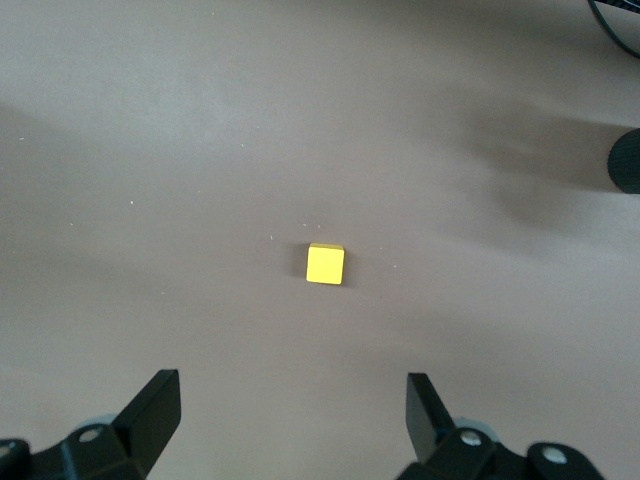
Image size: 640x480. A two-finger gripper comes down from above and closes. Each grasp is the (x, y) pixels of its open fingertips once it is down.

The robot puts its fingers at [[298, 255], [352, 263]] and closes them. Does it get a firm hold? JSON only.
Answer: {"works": true}

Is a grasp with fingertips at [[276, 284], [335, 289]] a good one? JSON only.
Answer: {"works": false, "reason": "slips"}

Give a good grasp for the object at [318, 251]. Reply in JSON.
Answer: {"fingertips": [[302, 260], [348, 262]]}

